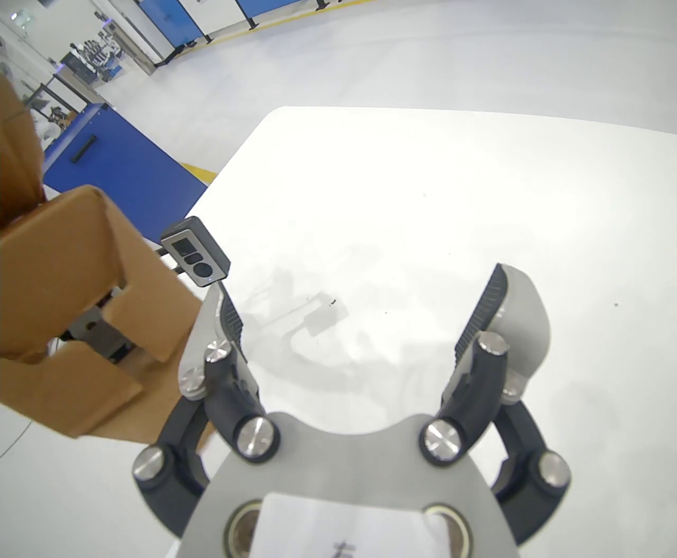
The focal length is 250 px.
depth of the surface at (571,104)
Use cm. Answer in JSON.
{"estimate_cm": 115.9}
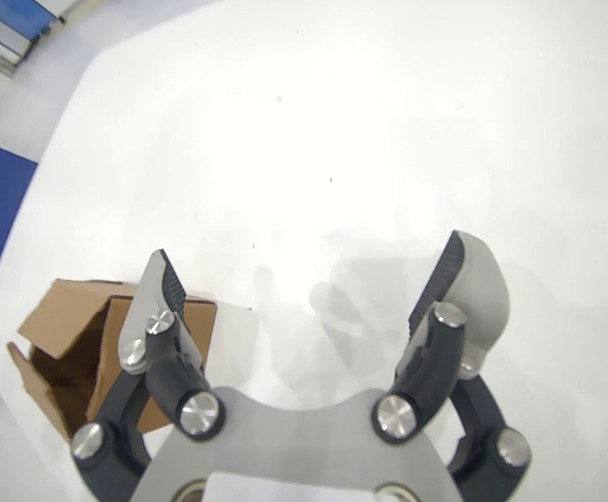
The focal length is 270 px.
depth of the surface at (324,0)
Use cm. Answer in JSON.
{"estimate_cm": 24.9}
